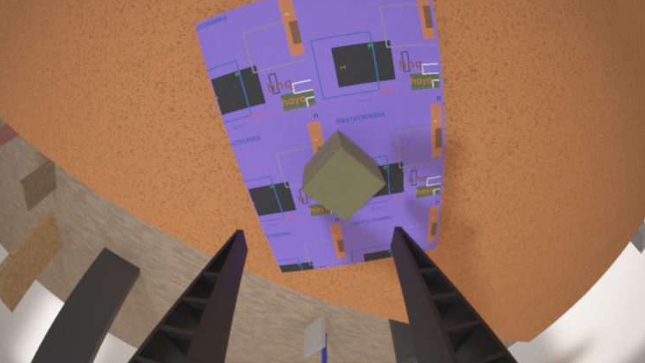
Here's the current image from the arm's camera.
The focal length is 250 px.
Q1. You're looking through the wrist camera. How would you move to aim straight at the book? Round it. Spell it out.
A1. right by zero centimetres; up by five centimetres

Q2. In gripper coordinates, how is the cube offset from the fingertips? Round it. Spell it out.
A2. right by one centimetre; up by one centimetre; forward by five centimetres

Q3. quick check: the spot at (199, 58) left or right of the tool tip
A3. left

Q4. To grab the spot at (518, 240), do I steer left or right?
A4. right

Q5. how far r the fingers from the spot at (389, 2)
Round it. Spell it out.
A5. fourteen centimetres

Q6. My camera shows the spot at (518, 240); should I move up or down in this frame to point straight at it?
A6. down

